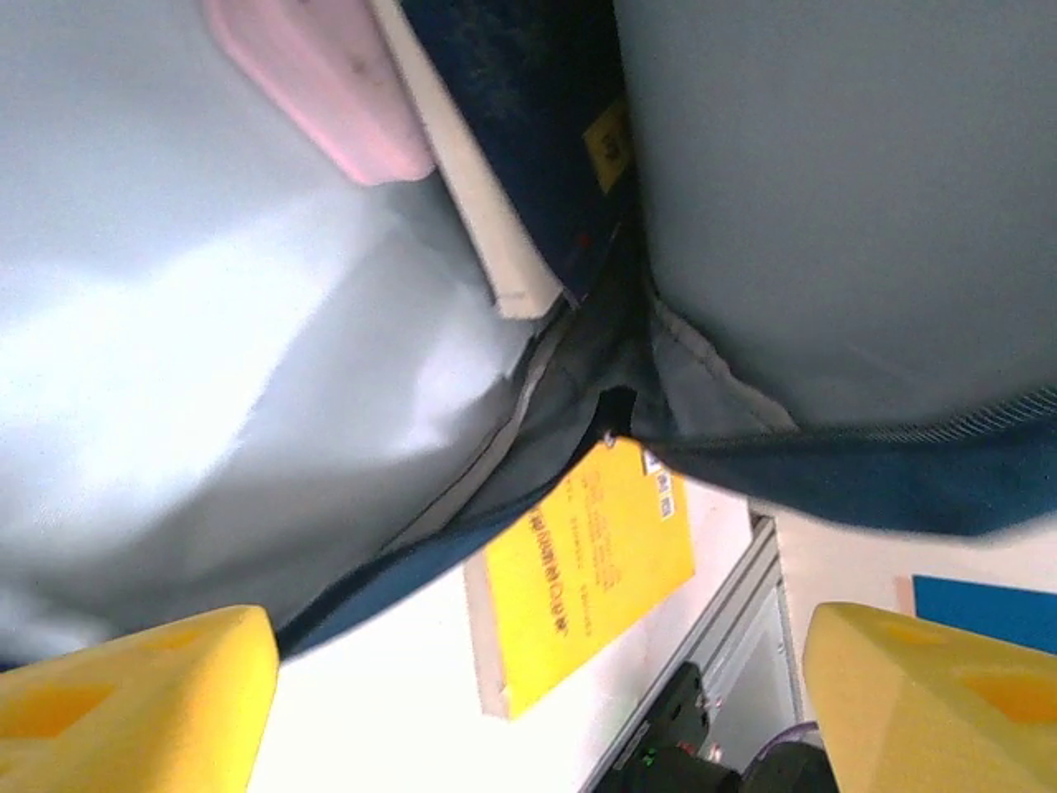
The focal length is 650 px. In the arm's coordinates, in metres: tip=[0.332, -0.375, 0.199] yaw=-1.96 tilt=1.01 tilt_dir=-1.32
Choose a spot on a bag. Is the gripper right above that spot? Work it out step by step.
Bag: at (273, 400)
Going straight down, the gripper lands at: (101, 539)
Gap right in the picture ≈ 0.049 m
Gap up in the picture ≈ 0.046 m
Picture right, in the arm's axes = (cos(yaw), sin(yaw)) = (cos(-1.96), sin(-1.96)) = (-0.379, -0.925)
Picture up, in the arm's axes = (-sin(yaw), cos(yaw)) = (0.925, -0.379)
Move = gap right * picture right + gap up * picture up = 0.049 * (-0.379, -0.925) + 0.046 * (0.925, -0.379) = (0.024, -0.063) m
Goal = tip + move = (0.332, -0.375) + (0.024, -0.063) = (0.356, -0.438) m
Distance to move = sqrt(0.024^2 + (-0.063)^2) = 0.067 m
Lined up (within 0.02 m)? 0.067 >= 0.02, so no
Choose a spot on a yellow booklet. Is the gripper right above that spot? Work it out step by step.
Yellow booklet: at (578, 570)
Going straight down, the gripper lands at: (101, 539)
Gap right in the picture ≈ 0.240 m
Gap up in the picture ≈ -0.043 m
Picture right, in the arm's axes = (cos(yaw), sin(yaw)) = (cos(-1.96), sin(-1.96)) = (-0.379, -0.925)
Picture up, in the arm's axes = (-sin(yaw), cos(yaw)) = (0.925, -0.379)
Move = gap right * picture right + gap up * picture up = 0.240 * (-0.379, -0.925) + (-0.043) * (0.925, -0.379) = (-0.131, -0.206) m
Goal = tip + move = (0.332, -0.375) + (-0.131, -0.206) = (0.201, -0.581) m
Distance to move = sqrt((-0.131)^2 + (-0.206)^2) = 0.244 m
Lined up (within 0.02 m)? 0.244 >= 0.02, so no
